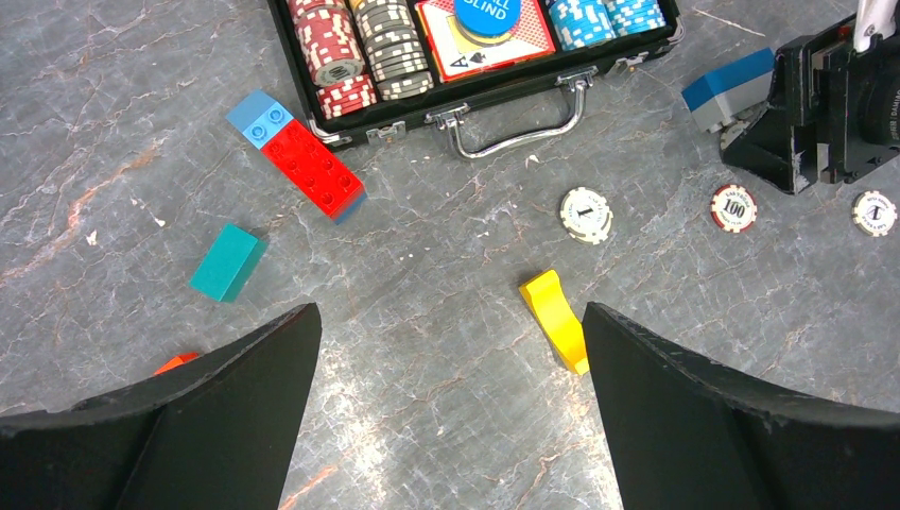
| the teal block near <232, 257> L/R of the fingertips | Left |
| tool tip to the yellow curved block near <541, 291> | 19.7 centimeters |
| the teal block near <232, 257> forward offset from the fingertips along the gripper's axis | 12.0 centimeters |
